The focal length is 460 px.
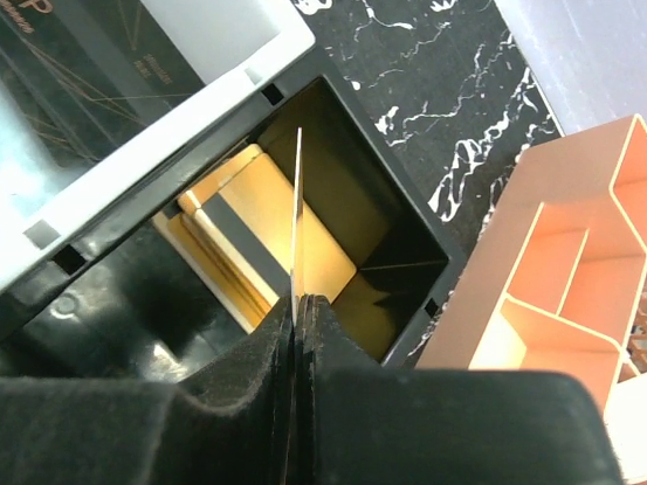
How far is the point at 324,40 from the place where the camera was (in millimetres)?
288

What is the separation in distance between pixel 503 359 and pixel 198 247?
0.715 feet

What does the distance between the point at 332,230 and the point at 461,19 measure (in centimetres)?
22.8

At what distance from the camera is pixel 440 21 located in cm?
35.3

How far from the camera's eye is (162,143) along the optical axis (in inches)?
5.75

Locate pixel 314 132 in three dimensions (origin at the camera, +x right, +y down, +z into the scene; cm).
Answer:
(-0.4, -5.1, 21.3)

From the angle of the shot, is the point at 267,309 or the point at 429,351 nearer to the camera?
the point at 267,309

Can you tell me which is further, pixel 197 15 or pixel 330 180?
pixel 330 180

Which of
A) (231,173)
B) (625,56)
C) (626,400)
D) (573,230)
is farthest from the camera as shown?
(625,56)

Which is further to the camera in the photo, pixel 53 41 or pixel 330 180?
pixel 330 180

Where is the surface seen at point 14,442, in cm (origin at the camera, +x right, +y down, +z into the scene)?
(-2.1, 1.3, 3.0)

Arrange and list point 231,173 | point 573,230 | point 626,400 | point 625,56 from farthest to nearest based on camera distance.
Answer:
1. point 625,56
2. point 573,230
3. point 626,400
4. point 231,173

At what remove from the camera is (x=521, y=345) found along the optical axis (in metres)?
0.32

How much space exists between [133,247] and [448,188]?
22.3 centimetres

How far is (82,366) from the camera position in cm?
19.0

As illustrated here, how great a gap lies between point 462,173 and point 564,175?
7.1 cm

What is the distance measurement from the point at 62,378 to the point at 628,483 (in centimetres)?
33.8

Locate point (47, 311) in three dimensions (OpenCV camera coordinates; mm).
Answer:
(-112, 28, 185)

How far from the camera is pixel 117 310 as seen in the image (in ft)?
0.65

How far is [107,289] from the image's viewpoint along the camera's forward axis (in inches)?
7.77

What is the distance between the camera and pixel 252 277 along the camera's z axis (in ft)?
0.75

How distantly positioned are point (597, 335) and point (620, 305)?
0.04 meters

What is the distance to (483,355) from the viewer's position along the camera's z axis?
30.2 cm
